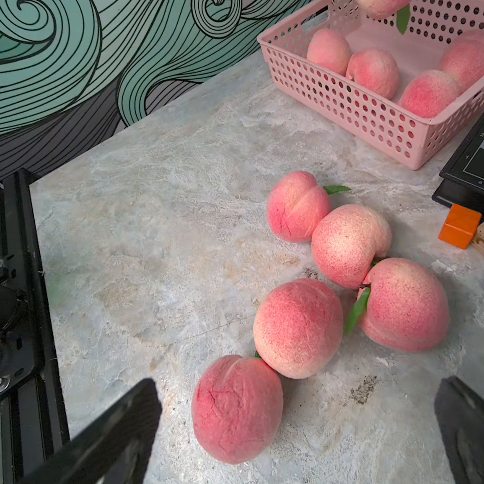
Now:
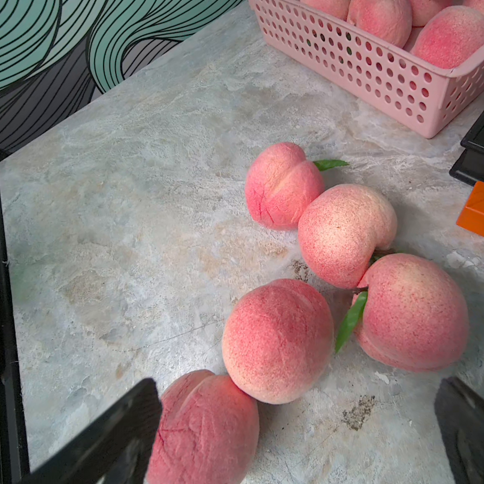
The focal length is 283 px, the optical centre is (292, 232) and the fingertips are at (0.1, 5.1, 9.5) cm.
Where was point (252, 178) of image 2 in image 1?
[274, 198]
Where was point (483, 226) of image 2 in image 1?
[459, 240]
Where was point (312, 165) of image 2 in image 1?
[322, 189]
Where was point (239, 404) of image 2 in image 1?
[269, 376]
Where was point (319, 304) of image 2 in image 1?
[332, 297]
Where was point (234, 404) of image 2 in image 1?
[266, 375]
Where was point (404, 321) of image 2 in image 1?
[399, 305]
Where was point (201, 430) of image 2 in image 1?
[243, 392]
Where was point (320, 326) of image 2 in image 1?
[334, 312]
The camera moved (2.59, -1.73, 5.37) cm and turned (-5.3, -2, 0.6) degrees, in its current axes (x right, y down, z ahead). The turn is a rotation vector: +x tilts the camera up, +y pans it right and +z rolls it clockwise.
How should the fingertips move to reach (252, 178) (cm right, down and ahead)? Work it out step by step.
Same point in image 1: (274, 198)
Lens distortion: small
With the camera's turn undone = (274, 198) rotated by (5.3, 2, -0.6) degrees = (283, 171)
Disparity in x = 283 - 252 = 31 px
Pixels from centre = 283 - 292 = -9 px
Depth = (focal length * move right - pixels from centre * move ahead) / disparity = (283 * 2.59 - (-9) * 5.37) / 31 = (732.97 - (-48.33)) / 31 = 781.3 / 31 = 25.2 cm
Right of the camera ~ -3.5 cm
Down from the camera ~ -4.5 cm
Offset = (right, down, depth) - fingertips = (-3.5, -4.5, 25.2) - (0.1, 5.1, 9.5) = (-3.6, -9.6, 15.7) cm
Between the fingers? no
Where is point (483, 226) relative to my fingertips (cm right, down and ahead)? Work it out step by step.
Same point in image 1: (459, 240)
Lens distortion: small, but non-square pixels can throw off triangulation
Estimated depth ~ 23.8 cm
Right of the camera = (x - centre x) * depth / focal length = (483 - 292) * 23.8 / 283 = 16.1 cm
Down from the camera = (y - centre y) * depth / focal length = (226 - 232) * 23.8 / 283 = -0.5 cm
Offset = (right, down, depth) - fingertips = (16.1, -0.5, 23.8) - (0.1, 5.1, 9.5) = (16.0, -5.6, 14.3) cm
Between the fingers? no
